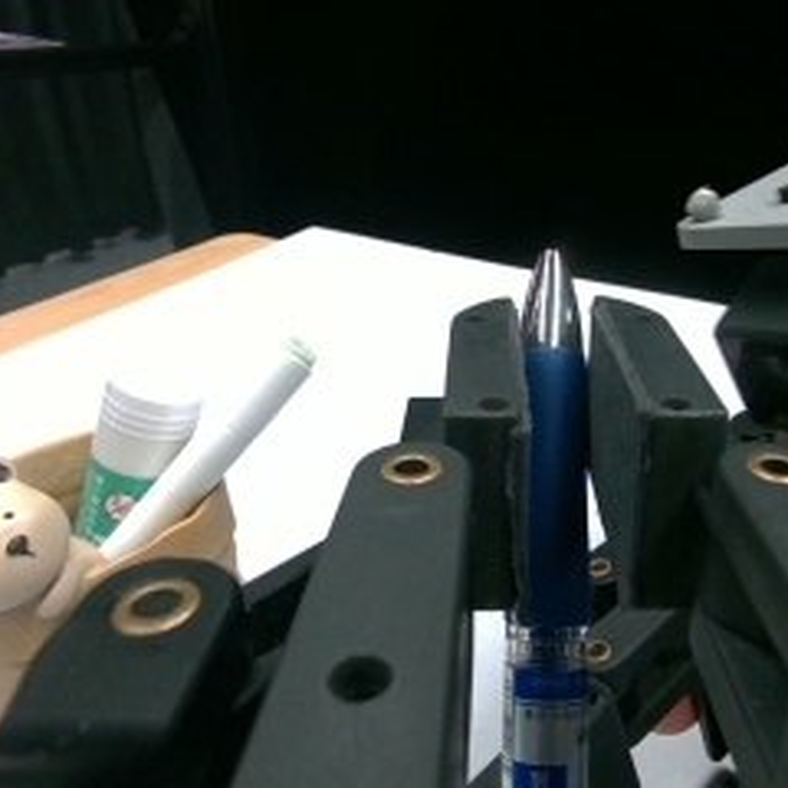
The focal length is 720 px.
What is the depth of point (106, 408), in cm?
19.2
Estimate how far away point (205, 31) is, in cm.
123.2
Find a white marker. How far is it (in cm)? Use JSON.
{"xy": [224, 435], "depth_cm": 18.7}
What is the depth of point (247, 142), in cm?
127.7
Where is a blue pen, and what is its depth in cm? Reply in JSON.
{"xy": [546, 681], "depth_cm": 10.2}
